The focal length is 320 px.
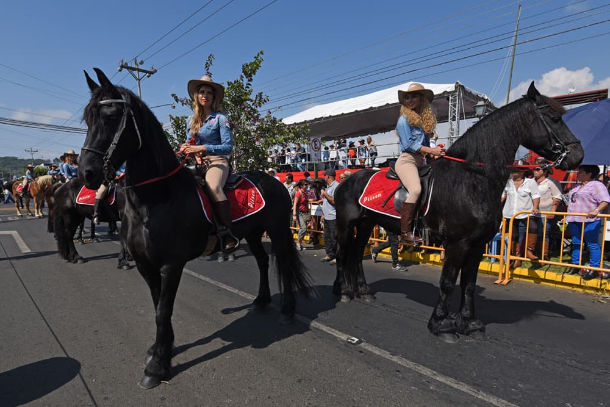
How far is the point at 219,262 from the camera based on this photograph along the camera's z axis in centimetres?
755

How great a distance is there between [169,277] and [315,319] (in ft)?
6.68

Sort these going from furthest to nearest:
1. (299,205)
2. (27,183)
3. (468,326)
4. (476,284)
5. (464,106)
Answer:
(27,183) > (464,106) > (299,205) > (476,284) > (468,326)

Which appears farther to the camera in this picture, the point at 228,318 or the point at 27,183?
the point at 27,183

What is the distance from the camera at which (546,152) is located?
3521mm

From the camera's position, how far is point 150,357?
3.04m

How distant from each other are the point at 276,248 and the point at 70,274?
191 inches

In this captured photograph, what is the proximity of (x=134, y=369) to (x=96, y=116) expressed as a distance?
2329 millimetres

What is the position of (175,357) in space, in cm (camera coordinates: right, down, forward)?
(-133, 158, 328)

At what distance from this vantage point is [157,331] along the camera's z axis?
293cm

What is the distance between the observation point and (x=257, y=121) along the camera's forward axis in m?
10.4

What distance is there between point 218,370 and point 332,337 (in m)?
1.30

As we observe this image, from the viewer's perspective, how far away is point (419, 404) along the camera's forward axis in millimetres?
2492

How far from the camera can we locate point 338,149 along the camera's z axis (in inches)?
629

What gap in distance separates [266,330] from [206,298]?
5.26ft

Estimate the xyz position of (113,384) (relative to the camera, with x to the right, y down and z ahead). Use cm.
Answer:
(-169, 159, 282)

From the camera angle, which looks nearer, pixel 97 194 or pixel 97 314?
pixel 97 314

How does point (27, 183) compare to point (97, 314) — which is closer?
point (97, 314)

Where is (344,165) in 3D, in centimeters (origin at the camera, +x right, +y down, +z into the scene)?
(196, -189, 1571)

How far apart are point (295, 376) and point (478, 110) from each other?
1022cm

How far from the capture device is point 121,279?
6109 millimetres

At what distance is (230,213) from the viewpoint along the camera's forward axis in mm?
3570

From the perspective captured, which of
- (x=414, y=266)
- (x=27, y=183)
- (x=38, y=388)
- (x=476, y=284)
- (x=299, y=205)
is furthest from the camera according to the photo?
(x=27, y=183)
